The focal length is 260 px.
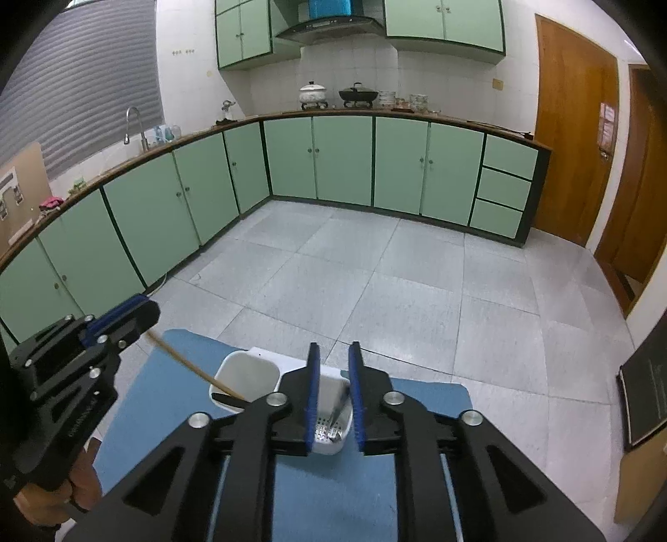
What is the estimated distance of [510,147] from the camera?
45.31 inches

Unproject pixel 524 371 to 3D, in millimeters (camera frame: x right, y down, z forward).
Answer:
(835, 384, 844)

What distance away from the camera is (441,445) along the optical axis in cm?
6.3

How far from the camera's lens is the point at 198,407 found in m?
0.336

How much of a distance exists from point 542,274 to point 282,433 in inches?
74.36

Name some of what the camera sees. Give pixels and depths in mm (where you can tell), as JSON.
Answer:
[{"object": "wooden handle", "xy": [188, 363]}, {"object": "metal utensil", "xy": [336, 417]}, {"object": "white utensil caddy", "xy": [250, 375], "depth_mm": 280}]

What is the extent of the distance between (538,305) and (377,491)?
1418 mm

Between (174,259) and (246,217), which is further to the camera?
(246,217)

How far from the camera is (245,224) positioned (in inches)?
74.60

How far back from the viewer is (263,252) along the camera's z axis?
1.581m

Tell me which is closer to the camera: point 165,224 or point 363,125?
point 165,224

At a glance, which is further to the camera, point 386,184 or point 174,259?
point 386,184

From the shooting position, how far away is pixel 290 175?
6.567 feet

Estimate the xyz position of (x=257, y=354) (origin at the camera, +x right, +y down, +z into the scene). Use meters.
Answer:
(-0.087, 0.081, 0.277)

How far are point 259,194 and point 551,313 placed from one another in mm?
2329

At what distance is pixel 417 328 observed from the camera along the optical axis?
3.563 ft

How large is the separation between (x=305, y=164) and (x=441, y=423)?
6.852 feet

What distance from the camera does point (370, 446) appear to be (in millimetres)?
65
